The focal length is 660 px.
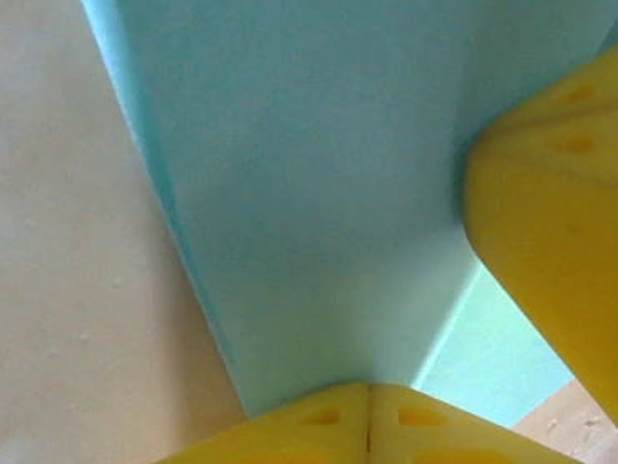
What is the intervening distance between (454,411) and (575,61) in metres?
0.05

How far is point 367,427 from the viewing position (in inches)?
3.10

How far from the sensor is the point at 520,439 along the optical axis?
7.5 cm

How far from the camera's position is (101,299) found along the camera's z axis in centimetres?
7.1

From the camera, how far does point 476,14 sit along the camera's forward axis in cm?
7.5

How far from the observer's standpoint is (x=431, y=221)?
0.09 meters

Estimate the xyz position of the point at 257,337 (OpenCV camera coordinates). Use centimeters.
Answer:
(-0.6, 1.2, 8.1)

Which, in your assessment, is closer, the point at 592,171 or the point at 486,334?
the point at 592,171

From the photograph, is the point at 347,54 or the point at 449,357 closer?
the point at 347,54

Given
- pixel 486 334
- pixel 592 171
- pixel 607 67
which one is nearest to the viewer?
pixel 592 171

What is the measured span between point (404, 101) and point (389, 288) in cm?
2.5

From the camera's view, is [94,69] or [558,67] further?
[558,67]

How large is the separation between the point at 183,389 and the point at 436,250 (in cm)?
3.6

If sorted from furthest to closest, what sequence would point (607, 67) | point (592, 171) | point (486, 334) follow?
point (486, 334)
point (607, 67)
point (592, 171)

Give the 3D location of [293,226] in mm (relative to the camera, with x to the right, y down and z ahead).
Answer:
(-2, -1, 76)

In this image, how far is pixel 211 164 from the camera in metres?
0.07

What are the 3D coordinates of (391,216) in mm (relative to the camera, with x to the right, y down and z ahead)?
(10, -2, 82)

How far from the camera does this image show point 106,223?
6.8 cm

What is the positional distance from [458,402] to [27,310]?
2.62 inches

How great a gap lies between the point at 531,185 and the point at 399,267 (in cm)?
2.3

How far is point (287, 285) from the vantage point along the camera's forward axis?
0.260ft

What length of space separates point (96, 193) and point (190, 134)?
0.01 metres

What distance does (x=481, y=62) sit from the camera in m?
0.08
